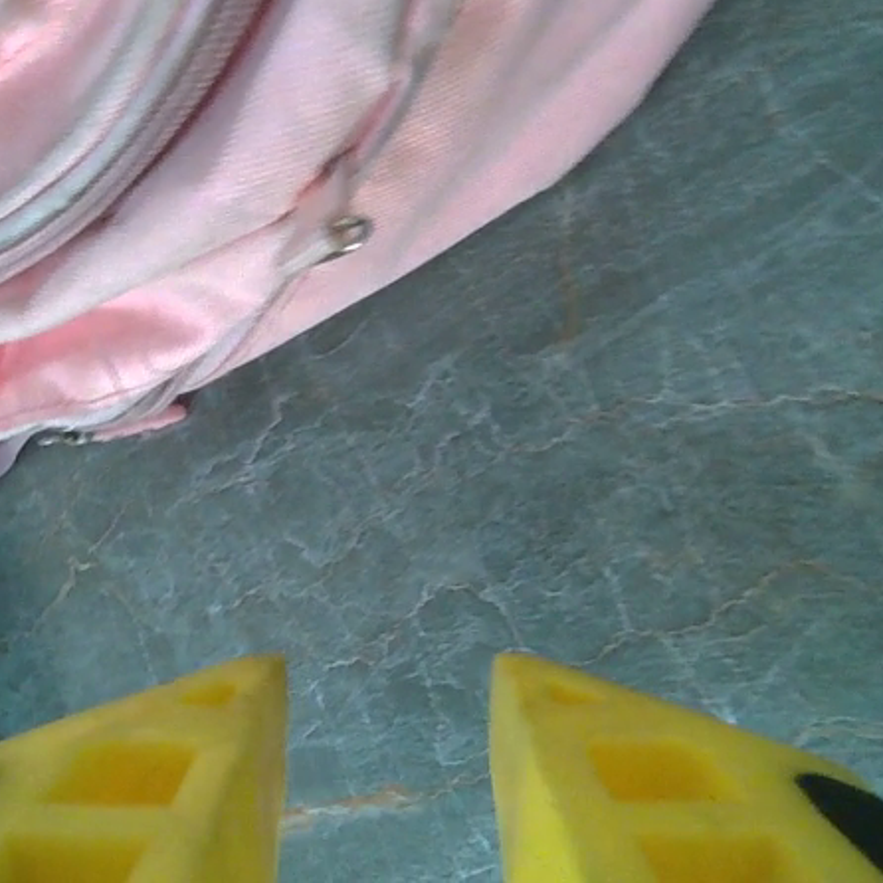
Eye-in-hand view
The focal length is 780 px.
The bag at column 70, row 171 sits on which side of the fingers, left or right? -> left
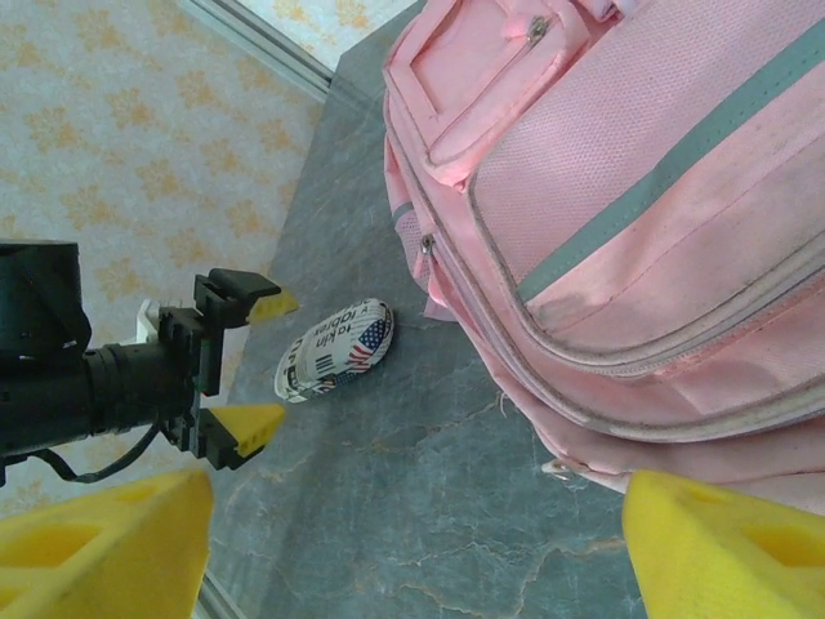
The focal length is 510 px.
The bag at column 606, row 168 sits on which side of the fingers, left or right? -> right
